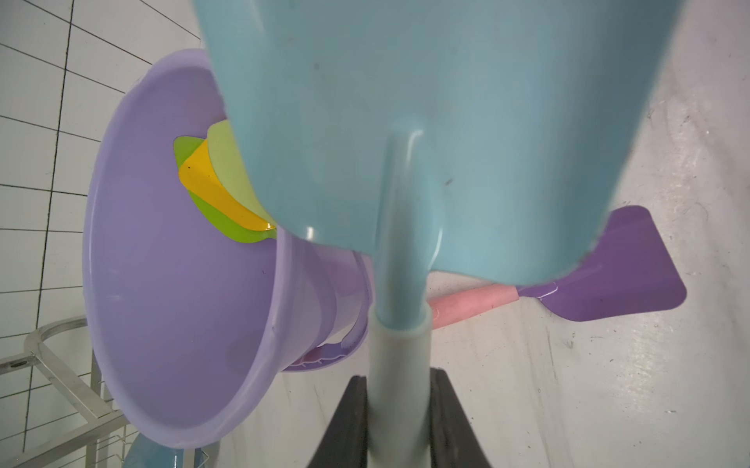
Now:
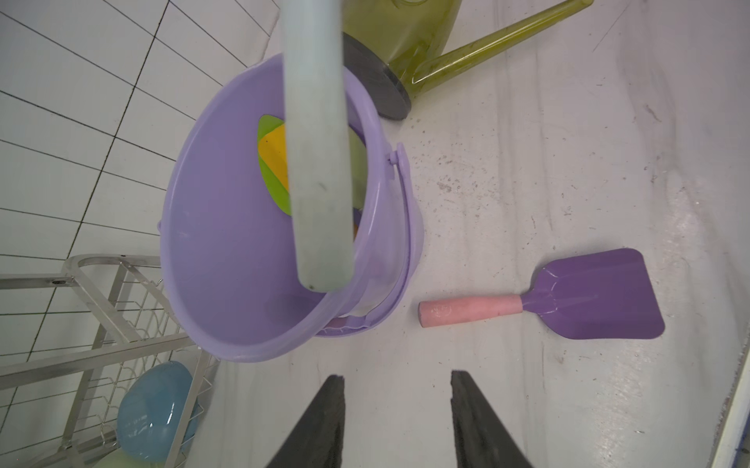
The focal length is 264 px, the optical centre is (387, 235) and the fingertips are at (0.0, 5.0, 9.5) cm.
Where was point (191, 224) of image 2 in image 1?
[118, 283]
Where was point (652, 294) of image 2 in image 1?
[666, 252]
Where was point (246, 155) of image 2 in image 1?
[169, 187]
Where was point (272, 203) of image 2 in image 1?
[217, 234]
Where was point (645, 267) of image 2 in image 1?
[653, 223]
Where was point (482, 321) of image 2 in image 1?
[476, 316]
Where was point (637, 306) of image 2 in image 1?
[651, 272]
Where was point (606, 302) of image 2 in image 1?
[613, 273]
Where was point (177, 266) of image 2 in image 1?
[108, 339]
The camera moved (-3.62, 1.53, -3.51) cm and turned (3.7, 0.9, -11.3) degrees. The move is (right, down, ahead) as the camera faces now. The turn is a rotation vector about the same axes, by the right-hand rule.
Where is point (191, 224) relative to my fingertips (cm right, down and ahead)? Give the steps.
In image 1: (118, 283)
Lens distortion: small
Corrected for the turn = (118, 283) rotated by (-3.7, -0.9, 11.3) degrees = (101, 246)
Shift in x = 101 - 191 = -90 px
Pixels from centre = 101 - 387 = -286 px
Depth = (focal length * move right - pixels from centre * move ahead) / shift = (264 * (-3.62) - (-286) * (-3.51)) / (-90) = (-955.68 - 1003.86) / (-90) = -1959.54 / (-90) = 21.8 cm
Right of the camera: about -16.4 cm
Down from the camera: about -0.9 cm
Offset = (right, down, depth) - fingertips = (-16.4, -0.9, 21.8) - (0.0, 5.0, 9.5) = (-16.4, -5.9, 12.3) cm
Would the fingertips close on that exact spot? no
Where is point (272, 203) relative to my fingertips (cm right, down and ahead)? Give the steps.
In image 1: (217, 234)
Lens distortion: small
Corrected for the turn = (217, 234) rotated by (-3.7, -0.9, 11.3) degrees = (213, 217)
Shift in x = 213 - 272 = -59 px
Pixels from centre = 213 - 387 = -174 px
Depth = (focal length * move right - pixels from centre * move ahead) / shift = (264 * (-3.62) - (-174) * (-3.51)) / (-59) = (-955.68 - 610.74) / (-59) = -1566.42 / (-59) = 26.5 cm
Right of the camera: about -11.7 cm
Down from the camera: about -3.0 cm
Offset = (right, down, depth) - fingertips = (-11.7, -3.0, 26.5) - (0.0, 5.0, 9.5) = (-11.7, -8.0, 17.0) cm
Would the fingertips close on that exact spot? no
